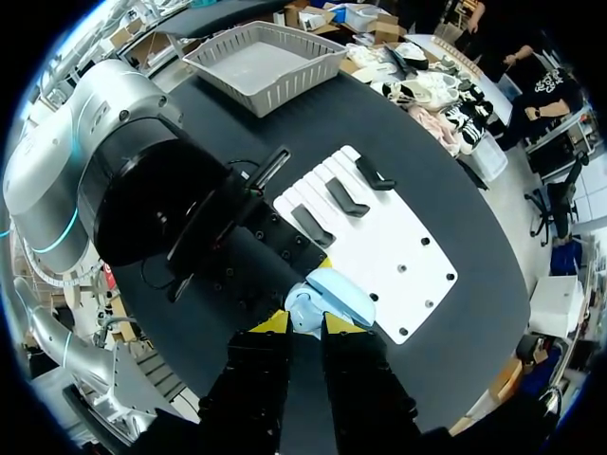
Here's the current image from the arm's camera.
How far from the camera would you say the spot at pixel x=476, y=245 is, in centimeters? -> ~28.9 cm.
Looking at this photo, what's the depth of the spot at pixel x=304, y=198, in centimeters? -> ~29.1 cm.
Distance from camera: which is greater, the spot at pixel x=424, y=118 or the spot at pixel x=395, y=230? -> The spot at pixel x=424, y=118.
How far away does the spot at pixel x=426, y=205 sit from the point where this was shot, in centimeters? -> ~29.8 cm.
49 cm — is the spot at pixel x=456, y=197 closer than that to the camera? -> Yes.
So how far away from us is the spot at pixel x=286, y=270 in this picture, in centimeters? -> ~28.5 cm.
